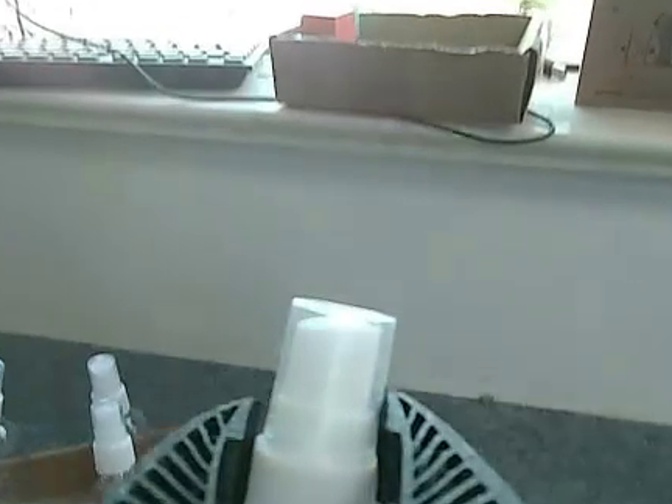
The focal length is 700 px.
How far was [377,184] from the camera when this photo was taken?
56.0cm

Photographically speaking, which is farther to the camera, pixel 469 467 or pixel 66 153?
pixel 66 153

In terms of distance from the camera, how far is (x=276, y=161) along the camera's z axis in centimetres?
57.2

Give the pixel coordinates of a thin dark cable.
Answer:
(493, 140)

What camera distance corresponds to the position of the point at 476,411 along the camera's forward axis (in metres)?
0.605

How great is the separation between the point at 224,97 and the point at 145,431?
0.937 ft

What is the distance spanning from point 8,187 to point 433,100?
40.8 cm

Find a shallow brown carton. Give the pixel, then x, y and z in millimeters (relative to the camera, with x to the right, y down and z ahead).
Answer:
(399, 70), at (42, -120, 468)

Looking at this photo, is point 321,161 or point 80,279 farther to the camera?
point 80,279

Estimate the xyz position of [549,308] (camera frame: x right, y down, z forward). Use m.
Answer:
(0.175, 0.047, 0.571)

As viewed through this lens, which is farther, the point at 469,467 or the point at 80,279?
the point at 80,279

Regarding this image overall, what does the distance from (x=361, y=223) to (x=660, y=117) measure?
234 mm

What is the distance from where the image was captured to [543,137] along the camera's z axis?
467mm

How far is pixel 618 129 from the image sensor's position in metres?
0.476

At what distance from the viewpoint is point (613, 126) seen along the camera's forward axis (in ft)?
1.579

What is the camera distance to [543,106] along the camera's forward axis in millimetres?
514

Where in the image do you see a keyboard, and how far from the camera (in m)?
[35, 50], 0.571 m

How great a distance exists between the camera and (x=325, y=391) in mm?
119

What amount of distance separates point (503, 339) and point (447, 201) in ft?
0.441

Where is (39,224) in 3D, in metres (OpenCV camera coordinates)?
(-0.276, -0.025, 0.660)
